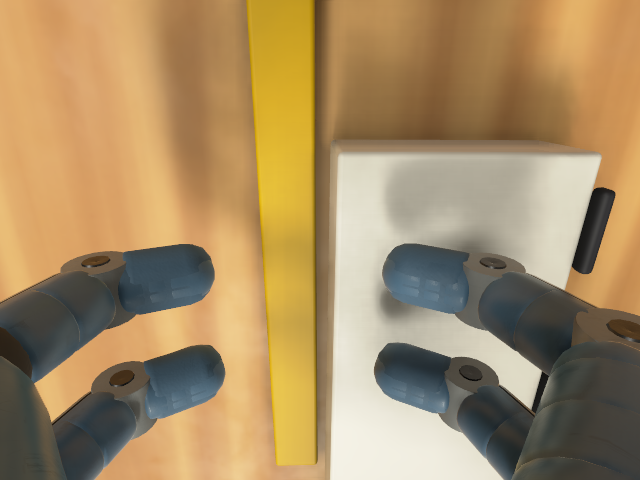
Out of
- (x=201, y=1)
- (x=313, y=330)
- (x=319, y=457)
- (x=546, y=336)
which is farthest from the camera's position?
(x=319, y=457)

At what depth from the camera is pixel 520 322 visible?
8.4 cm

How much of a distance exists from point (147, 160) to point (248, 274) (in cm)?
6.6

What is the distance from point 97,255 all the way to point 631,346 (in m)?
0.12

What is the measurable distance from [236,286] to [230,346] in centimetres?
3.5

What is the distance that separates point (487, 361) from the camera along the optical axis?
0.15m

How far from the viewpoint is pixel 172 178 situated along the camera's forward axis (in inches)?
6.29

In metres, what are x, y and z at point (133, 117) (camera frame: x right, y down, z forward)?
(-0.075, -0.049, 0.150)

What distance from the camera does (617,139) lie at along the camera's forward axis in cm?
16.1

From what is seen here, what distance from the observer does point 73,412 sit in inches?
3.84

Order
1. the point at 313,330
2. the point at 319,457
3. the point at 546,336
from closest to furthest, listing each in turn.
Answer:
the point at 546,336 < the point at 313,330 < the point at 319,457

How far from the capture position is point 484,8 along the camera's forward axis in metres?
0.14

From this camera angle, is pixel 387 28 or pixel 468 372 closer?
pixel 468 372

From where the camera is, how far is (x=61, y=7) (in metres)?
0.14

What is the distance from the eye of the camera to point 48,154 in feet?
0.51

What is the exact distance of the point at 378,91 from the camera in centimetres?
15.0

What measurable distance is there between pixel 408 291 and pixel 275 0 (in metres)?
0.11

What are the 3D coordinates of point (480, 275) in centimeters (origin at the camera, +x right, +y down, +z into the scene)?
(4.1, 0.9, 9.5)

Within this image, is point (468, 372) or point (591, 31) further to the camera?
point (591, 31)

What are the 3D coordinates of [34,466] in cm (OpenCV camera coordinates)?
(-3.5, 2.8, 4.6)

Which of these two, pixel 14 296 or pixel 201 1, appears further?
pixel 201 1

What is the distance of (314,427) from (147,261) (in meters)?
0.15

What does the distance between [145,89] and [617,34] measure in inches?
7.35
